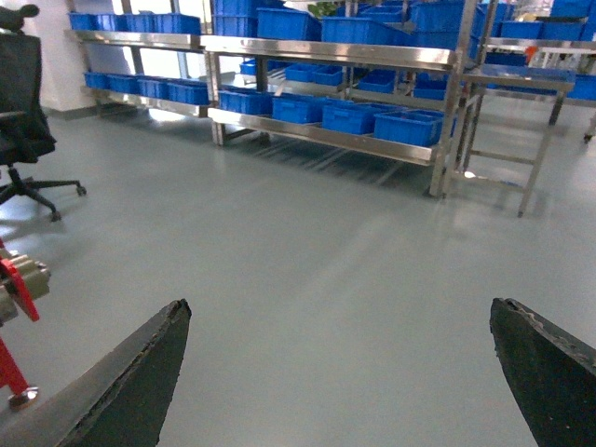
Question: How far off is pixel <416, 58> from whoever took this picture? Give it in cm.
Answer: 210.8

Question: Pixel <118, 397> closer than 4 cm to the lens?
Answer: No.

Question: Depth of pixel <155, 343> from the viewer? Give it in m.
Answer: 0.080

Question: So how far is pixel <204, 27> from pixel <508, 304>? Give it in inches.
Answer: 130.6

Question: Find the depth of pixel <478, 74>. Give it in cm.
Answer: 212.7

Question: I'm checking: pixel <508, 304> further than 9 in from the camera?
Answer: No.

